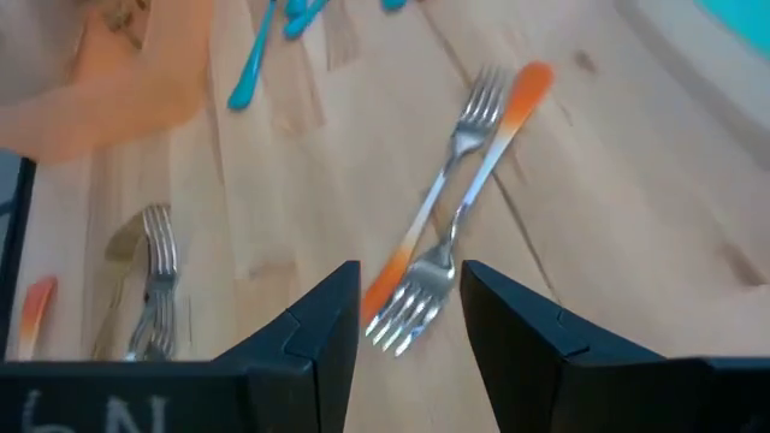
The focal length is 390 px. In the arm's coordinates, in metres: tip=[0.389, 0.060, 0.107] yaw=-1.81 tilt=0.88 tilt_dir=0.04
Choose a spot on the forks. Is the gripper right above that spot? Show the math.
Forks: at (448, 236)
Going straight down, the gripper lands at: (470, 339)
Gap right in the image ≈ -0.007 m
Gap up in the image ≈ 0.057 m
Image right, in the arm's axes = (cos(yaw), sin(yaw)) = (cos(-1.81), sin(-1.81)) = (-0.237, -0.972)
Image up, in the arm's axes = (-sin(yaw), cos(yaw)) = (0.972, -0.237)
Move = gap right × image right + gap up × image up = -0.007 × (-0.237, -0.972) + 0.057 × (0.972, -0.237) = (0.057, -0.007) m
Goal = tip + move = (0.389, 0.060) + (0.057, -0.007) = (0.446, 0.053) m
Distance to move = √(0.057² + (-0.007)²) = 0.057 m
Lined up (within 0.02 m)? 0.057 ≥ 0.02, so no
